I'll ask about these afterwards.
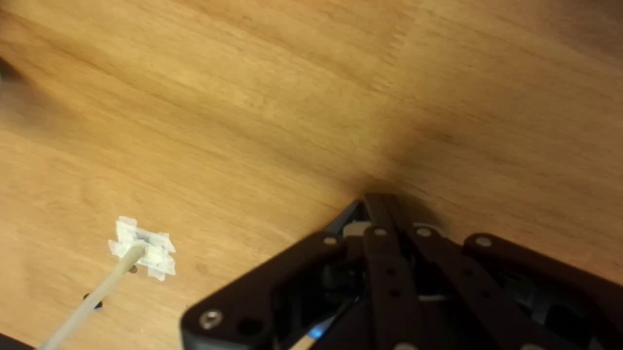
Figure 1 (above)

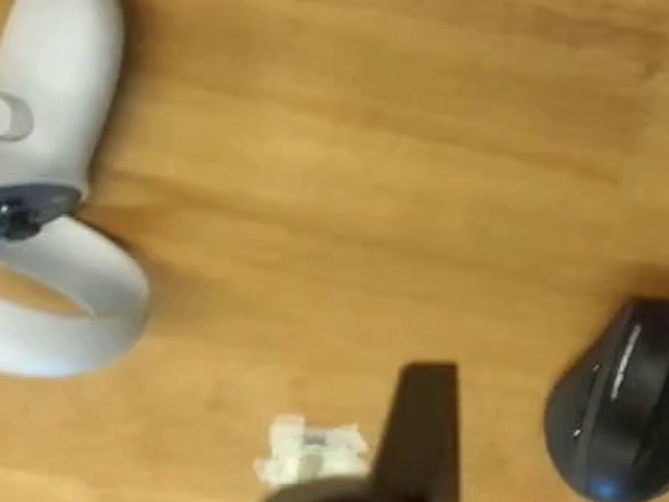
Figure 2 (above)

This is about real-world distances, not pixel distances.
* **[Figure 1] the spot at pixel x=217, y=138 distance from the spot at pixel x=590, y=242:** 195mm
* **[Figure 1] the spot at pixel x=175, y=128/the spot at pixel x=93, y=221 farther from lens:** the spot at pixel x=93, y=221
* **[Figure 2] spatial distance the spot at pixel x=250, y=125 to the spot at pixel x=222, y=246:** 53mm
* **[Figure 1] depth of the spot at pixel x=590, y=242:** 176mm
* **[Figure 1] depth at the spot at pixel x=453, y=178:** 175mm
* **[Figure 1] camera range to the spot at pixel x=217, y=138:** 190mm
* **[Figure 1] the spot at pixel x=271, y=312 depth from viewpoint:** 92mm
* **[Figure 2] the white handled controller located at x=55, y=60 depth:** 417mm
